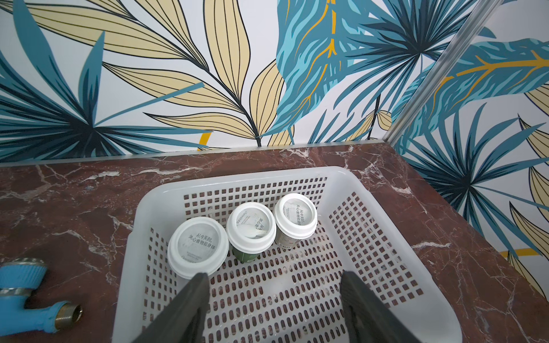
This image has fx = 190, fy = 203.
> The basket seen at <385, 261> sideways from the fingers: how far, in mm?
Roughly 174 mm right for the basket seen at <385, 261>.
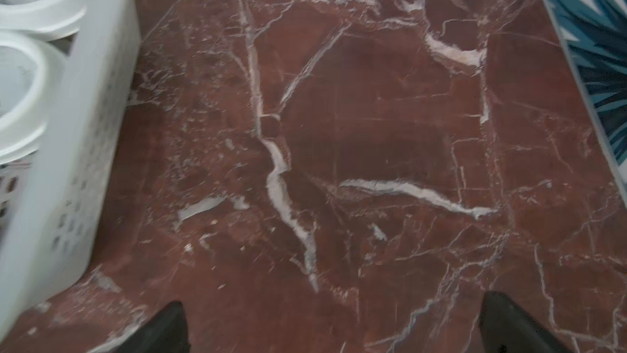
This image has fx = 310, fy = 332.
> The basket seen at <94, 102> sideways from the fingers: how far, in mm?
Roughly 113 mm left for the basket seen at <94, 102>.
